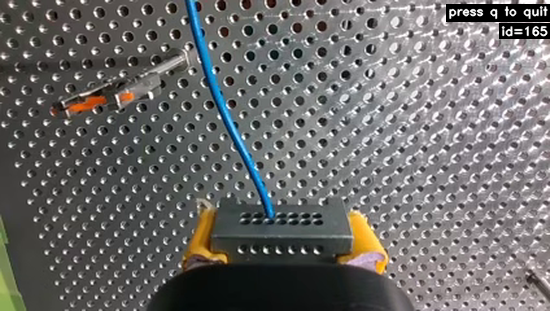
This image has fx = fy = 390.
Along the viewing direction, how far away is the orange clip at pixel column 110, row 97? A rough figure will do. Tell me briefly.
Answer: Close to 18 cm.
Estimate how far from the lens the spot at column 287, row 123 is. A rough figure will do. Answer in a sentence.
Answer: The camera is 35 cm from the spot at column 287, row 123.
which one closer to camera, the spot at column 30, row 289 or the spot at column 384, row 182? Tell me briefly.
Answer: Should be the spot at column 384, row 182.
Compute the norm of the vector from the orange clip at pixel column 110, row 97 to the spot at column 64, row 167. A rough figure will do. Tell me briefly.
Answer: Close to 24 cm.
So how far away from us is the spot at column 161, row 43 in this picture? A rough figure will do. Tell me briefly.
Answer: 33 cm from the camera.
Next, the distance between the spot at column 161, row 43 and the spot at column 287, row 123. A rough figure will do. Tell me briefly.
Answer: approx 13 cm
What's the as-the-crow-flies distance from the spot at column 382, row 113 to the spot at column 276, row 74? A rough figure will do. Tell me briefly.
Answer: Close to 10 cm.
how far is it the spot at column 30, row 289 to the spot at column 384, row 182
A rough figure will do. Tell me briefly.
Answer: Roughly 40 cm in a straight line.
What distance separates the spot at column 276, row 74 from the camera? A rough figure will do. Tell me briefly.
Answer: Approximately 33 cm.
